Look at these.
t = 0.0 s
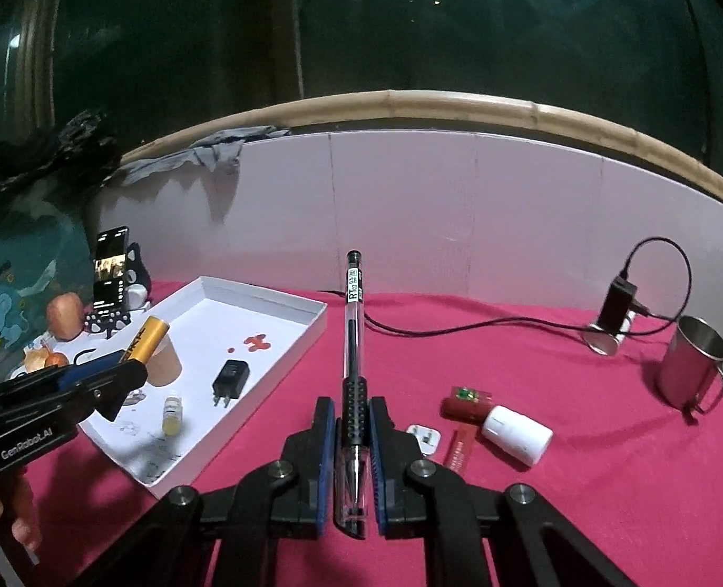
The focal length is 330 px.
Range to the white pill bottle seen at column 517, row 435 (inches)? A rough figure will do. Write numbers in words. Nine inches
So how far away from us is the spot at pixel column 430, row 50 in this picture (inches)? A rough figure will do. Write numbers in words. Eighteen inches
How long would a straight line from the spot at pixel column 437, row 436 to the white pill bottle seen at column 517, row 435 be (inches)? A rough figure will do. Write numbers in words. Three inches
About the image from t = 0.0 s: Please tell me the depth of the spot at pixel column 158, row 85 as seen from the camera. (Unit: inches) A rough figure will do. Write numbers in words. Twenty-one inches
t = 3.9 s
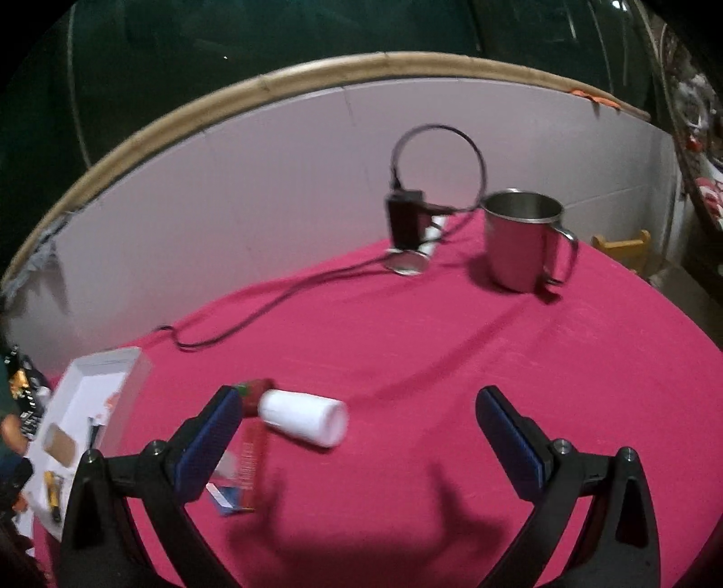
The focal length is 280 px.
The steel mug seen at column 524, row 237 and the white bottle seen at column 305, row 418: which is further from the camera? The steel mug
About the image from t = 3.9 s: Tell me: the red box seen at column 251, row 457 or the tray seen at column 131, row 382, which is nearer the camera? The red box
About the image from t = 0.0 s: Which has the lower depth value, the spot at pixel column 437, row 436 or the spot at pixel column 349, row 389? The spot at pixel column 349, row 389
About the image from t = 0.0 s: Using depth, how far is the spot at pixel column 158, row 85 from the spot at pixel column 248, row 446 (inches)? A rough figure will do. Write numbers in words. Thirty-one inches
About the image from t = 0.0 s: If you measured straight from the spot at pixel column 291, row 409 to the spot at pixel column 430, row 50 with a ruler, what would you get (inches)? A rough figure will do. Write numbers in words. Twenty-five inches
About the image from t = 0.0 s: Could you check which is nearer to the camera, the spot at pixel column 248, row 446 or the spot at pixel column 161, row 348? The spot at pixel column 248, row 446
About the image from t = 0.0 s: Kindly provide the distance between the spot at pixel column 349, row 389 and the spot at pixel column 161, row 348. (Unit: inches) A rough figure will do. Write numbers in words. Twelve inches
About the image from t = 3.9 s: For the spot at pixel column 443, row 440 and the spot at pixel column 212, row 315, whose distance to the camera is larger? The spot at pixel column 212, row 315
